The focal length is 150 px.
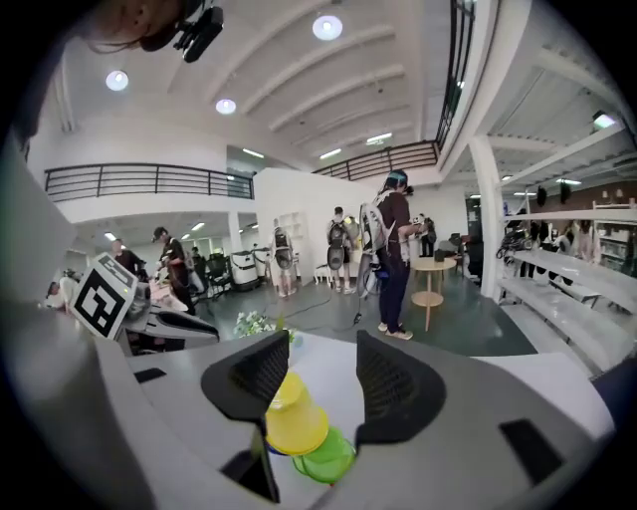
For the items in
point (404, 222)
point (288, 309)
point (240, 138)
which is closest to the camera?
point (404, 222)

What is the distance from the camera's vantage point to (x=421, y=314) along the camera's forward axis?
5.694ft

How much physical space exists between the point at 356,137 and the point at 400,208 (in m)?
7.09

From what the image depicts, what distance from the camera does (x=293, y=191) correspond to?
4.11m

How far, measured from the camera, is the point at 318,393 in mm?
292

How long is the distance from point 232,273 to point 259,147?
5.03 metres

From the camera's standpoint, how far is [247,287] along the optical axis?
3.96m

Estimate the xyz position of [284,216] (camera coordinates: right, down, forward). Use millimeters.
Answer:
(-1119, -1147, 4218)

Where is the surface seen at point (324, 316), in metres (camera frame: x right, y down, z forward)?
(0.032, 0.912, 2.203)

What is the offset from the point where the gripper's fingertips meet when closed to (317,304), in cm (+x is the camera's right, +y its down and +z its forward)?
(-10.0, 83.0, 259.2)

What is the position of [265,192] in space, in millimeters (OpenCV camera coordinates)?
(-1905, -2103, 4603)

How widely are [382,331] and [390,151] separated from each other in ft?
17.12

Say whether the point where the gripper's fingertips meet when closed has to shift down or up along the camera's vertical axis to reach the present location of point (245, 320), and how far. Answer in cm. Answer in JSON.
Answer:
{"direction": "down", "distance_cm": 14.4}

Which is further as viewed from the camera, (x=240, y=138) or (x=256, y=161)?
(x=256, y=161)

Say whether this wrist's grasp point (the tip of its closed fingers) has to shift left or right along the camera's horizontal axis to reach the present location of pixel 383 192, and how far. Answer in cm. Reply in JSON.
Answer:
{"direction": "right", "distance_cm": 56.8}

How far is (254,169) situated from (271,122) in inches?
85.46

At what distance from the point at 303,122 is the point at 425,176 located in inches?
205.03

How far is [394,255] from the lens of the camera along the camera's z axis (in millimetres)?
1211

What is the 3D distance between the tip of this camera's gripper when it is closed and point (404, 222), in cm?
129.5

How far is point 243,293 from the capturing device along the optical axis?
3.75 meters

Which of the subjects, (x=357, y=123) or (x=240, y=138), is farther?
(x=357, y=123)

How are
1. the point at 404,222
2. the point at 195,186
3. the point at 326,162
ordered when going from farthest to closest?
the point at 326,162
the point at 195,186
the point at 404,222

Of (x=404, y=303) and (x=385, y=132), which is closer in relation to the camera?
(x=404, y=303)

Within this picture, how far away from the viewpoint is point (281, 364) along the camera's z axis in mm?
87

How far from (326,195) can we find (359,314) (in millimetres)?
3022

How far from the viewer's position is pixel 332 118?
5.05 meters

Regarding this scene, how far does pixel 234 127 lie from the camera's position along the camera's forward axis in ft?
13.22
